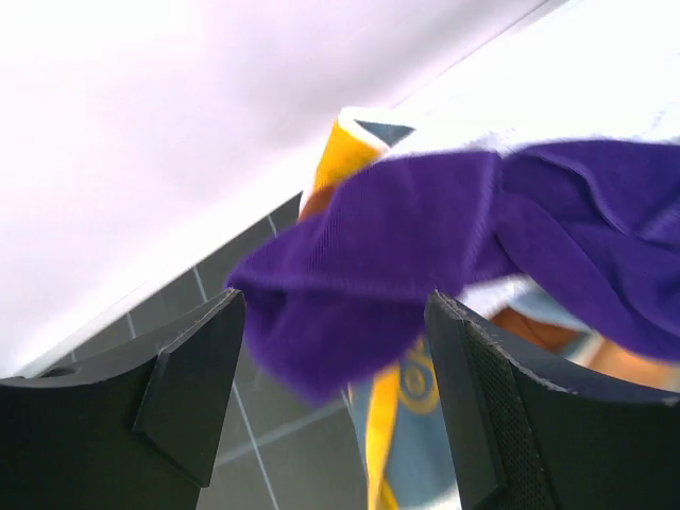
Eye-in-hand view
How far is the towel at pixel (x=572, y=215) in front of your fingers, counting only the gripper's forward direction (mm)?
74 mm
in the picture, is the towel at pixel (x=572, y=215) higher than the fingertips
yes
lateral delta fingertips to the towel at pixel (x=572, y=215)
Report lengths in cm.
right 12.4 cm
